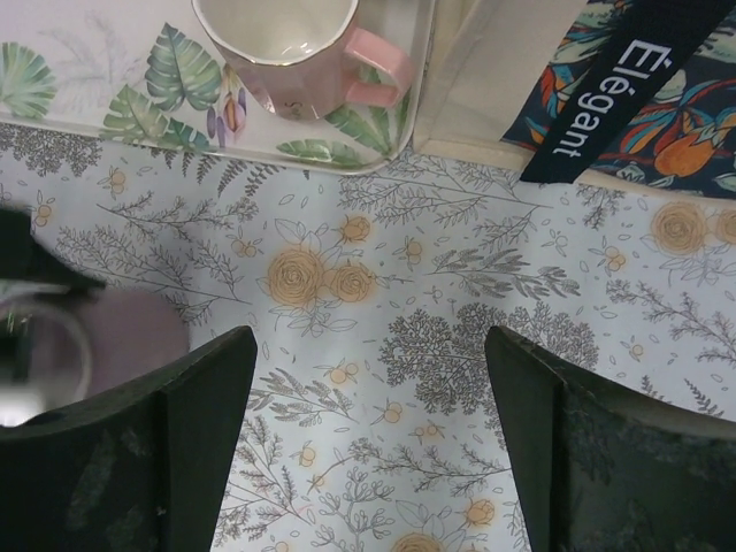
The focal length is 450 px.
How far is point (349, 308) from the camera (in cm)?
32.7
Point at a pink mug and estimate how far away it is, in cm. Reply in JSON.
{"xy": [305, 58], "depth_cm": 21.5}
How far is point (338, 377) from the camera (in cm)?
32.5
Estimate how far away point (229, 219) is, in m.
0.331
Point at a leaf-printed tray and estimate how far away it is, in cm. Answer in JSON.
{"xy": [90, 68], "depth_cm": 33.2}
